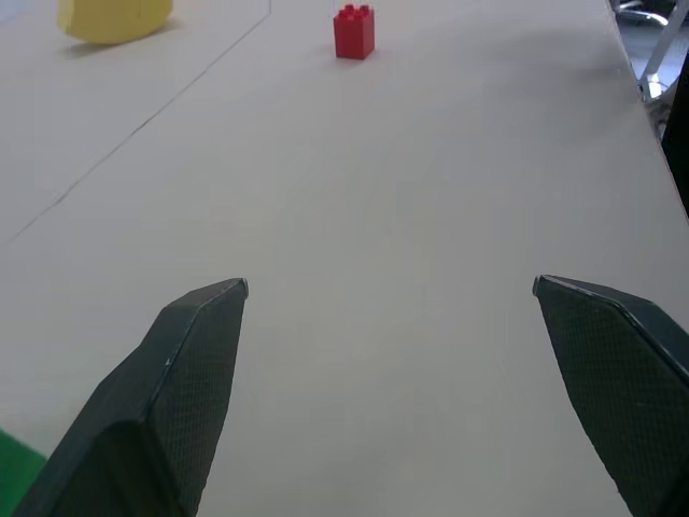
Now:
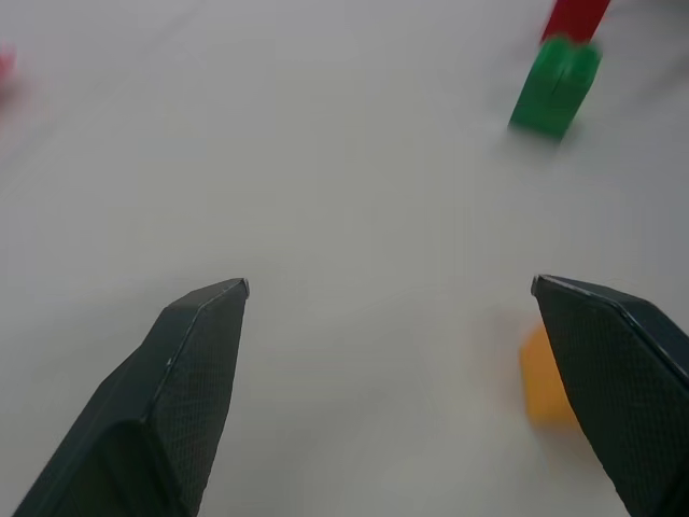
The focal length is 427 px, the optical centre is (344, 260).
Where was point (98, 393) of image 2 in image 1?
on the gripper
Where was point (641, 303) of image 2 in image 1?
on the gripper
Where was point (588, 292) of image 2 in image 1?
on the gripper
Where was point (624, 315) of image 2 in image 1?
on the gripper
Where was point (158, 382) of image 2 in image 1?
on the gripper
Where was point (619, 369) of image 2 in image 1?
on the gripper
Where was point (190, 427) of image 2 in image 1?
on the gripper
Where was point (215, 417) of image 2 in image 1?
on the gripper
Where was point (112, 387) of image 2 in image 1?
on the gripper
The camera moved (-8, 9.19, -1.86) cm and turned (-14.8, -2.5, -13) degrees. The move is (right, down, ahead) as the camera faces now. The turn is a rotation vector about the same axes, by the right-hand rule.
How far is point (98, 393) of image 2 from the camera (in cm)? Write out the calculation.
In image 1: it moves with the camera, so can't triangulate
Depth by eye ≈ 6.0 cm
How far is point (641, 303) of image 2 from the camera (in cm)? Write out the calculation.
In image 1: it moves with the camera, so can't triangulate
Depth by eye ≈ 7.3 cm
